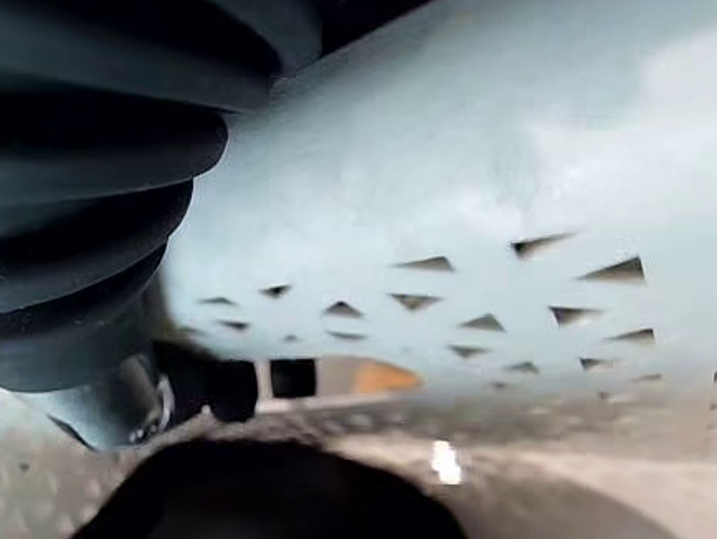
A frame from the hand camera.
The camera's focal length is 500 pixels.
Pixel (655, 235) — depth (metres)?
0.066

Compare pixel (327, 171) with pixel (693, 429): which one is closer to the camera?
pixel (327, 171)

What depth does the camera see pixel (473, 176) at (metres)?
0.065

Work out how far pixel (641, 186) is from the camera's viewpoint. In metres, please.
0.063

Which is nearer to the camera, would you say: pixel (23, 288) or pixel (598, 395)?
pixel (23, 288)

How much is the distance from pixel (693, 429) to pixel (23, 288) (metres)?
0.182

